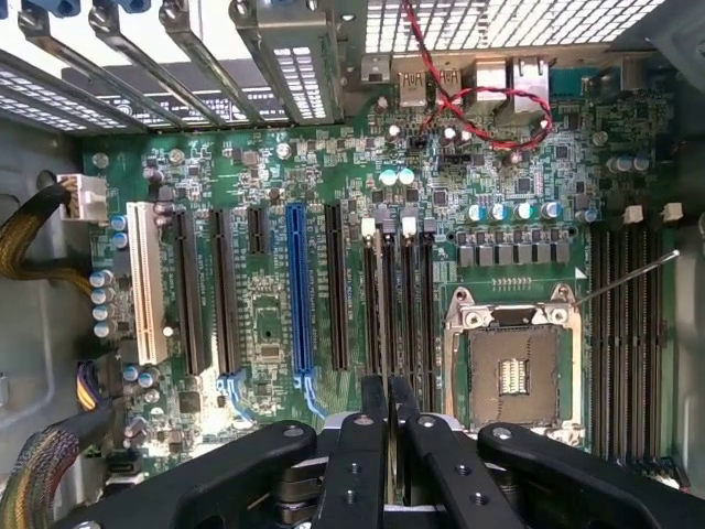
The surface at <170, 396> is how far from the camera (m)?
Roughly 0.245 m.
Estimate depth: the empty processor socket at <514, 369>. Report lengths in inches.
It's roughly 9.5 in from the lens.
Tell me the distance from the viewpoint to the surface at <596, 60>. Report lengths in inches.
Around 8.2 in.
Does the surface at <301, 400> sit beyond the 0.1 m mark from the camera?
yes
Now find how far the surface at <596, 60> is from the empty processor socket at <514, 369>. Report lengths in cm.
About 16.3 cm.
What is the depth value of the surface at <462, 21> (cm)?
That's 16.7 cm.
